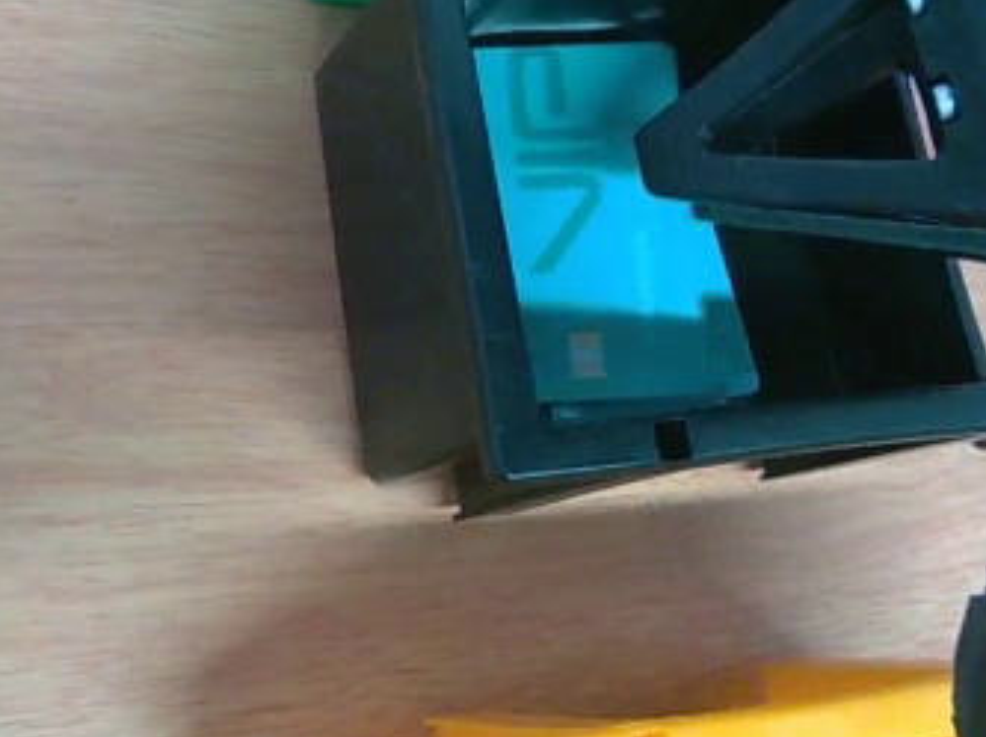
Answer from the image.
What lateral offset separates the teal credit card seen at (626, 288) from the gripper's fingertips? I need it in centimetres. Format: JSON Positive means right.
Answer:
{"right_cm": 4.9}
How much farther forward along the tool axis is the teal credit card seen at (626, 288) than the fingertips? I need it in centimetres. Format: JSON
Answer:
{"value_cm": 17.5}
